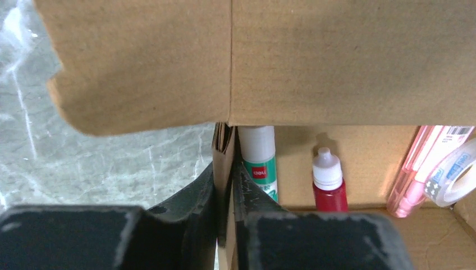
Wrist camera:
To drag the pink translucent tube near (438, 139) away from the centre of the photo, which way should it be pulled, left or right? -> right
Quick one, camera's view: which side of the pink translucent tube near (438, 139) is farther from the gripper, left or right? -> right
